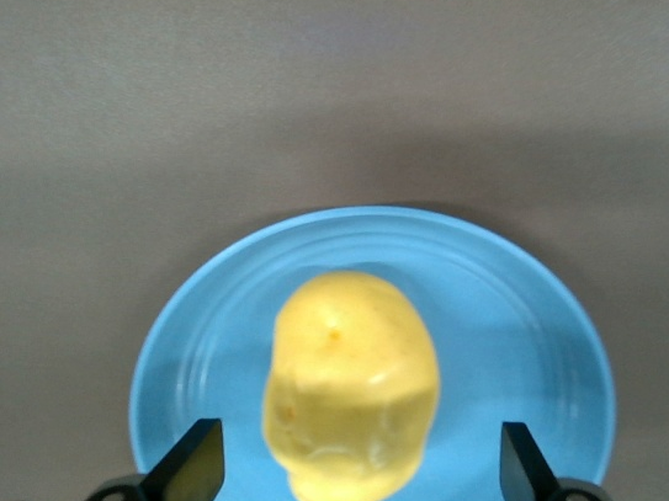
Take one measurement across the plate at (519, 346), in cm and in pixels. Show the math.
Actual span ≈ 19.3 cm
Edges: (133, 379), (611, 379)
Span in pixels = 611 - 133 = 478 px
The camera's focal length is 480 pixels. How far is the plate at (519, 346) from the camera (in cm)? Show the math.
Distance = focal length * actual span / span in pixels = 480 * 19.3 / 478 = 19.4 cm
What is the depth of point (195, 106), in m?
0.19
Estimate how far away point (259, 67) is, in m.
0.18
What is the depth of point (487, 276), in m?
0.19
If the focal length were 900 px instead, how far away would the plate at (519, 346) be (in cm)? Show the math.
Distance = focal length * actual span / span in pixels = 900 * 19.3 / 478 = 36.3 cm
